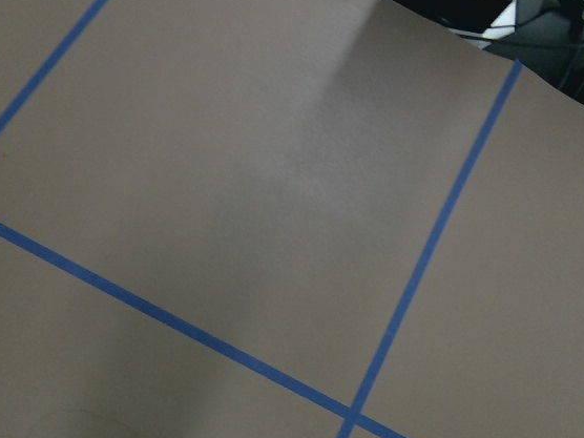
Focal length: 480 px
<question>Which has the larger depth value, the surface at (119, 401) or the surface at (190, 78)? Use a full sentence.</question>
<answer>Comparing the surface at (190, 78) and the surface at (119, 401), the more distant object is the surface at (190, 78).</answer>
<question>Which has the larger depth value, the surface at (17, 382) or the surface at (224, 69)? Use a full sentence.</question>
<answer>Comparing the surface at (224, 69) and the surface at (17, 382), the more distant object is the surface at (224, 69).</answer>
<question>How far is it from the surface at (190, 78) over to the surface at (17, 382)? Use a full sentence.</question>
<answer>A straight line from the surface at (190, 78) to the surface at (17, 382) would be 30.5 centimeters long.</answer>
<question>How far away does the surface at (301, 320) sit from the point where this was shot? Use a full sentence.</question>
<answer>Along the camera's viewing axis, the surface at (301, 320) is 42.7 centimeters out.</answer>
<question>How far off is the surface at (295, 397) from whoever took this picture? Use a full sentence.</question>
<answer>The surface at (295, 397) has a depth from the camera of 41.1 centimeters.</answer>
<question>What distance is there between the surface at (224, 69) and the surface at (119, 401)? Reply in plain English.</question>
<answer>Straight-line distance, the surface at (224, 69) to the surface at (119, 401): 31.5 centimeters.</answer>
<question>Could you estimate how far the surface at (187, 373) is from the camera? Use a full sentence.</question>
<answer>Along the camera's viewing axis, the surface at (187, 373) is 40.0 centimeters out.</answer>
